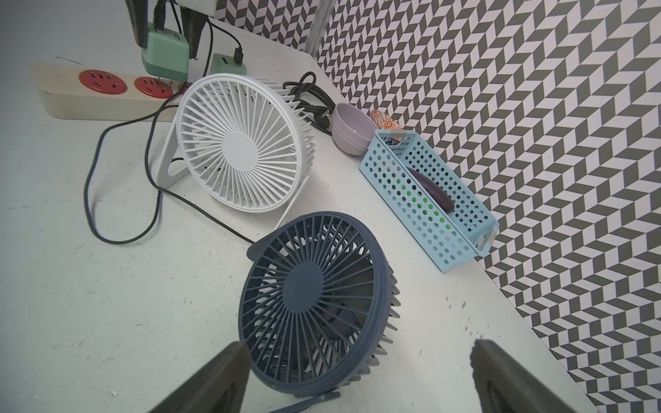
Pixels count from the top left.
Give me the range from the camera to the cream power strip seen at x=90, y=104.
Around 25.5cm.
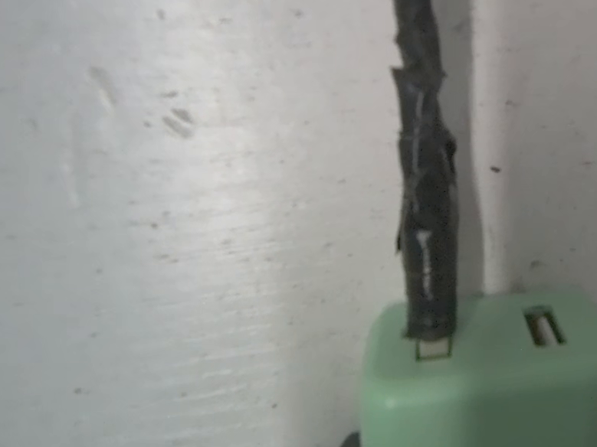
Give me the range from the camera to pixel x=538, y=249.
Around 8.7cm.
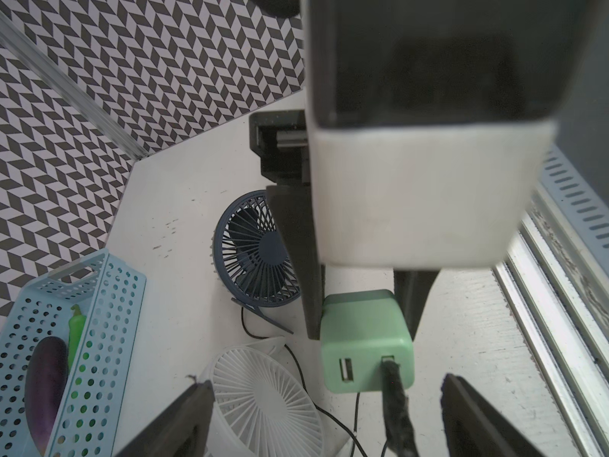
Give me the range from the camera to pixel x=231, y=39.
Around 55.4cm.
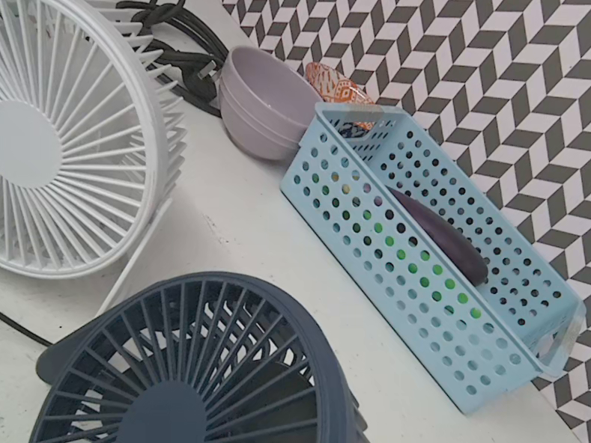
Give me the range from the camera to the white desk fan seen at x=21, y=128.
Around 22.5cm.
